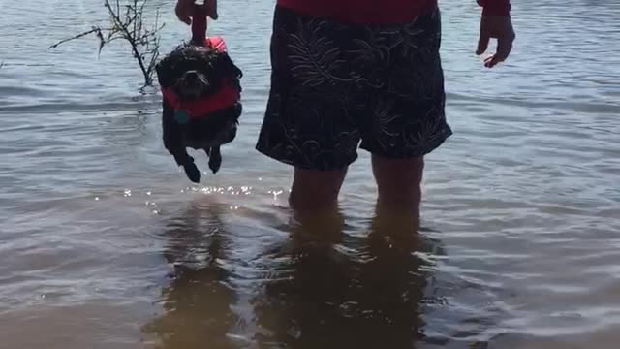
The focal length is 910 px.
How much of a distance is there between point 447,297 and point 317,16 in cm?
109

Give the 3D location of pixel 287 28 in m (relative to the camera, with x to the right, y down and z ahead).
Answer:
(-0.08, -0.52, 3.25)

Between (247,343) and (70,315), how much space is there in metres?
0.64

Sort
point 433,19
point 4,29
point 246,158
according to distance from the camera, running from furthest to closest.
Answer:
point 4,29, point 246,158, point 433,19

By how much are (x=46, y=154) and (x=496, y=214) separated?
264cm

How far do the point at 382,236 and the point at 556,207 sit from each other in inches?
38.2

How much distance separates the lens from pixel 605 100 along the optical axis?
6.75m

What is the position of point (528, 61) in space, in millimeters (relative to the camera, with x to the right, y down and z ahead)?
(2060, -1064, 8602)

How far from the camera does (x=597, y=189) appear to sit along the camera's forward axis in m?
4.59

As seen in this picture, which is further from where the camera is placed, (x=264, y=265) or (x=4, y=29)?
(x=4, y=29)

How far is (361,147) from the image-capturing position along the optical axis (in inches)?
139

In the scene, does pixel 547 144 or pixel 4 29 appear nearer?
pixel 547 144

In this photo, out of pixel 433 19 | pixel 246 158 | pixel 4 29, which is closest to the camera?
pixel 433 19

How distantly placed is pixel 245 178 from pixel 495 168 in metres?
1.38

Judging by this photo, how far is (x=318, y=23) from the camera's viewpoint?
3195mm

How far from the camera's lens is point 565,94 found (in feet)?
23.0

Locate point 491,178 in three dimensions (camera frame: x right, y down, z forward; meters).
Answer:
(0.96, 0.02, 4.84)

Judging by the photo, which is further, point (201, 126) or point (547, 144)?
point (547, 144)

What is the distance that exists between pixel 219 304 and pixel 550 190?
2.12 metres

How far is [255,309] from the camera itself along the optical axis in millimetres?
3104

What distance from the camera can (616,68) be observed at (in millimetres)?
8133

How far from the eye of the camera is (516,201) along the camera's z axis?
4414 millimetres

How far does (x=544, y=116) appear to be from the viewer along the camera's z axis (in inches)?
248
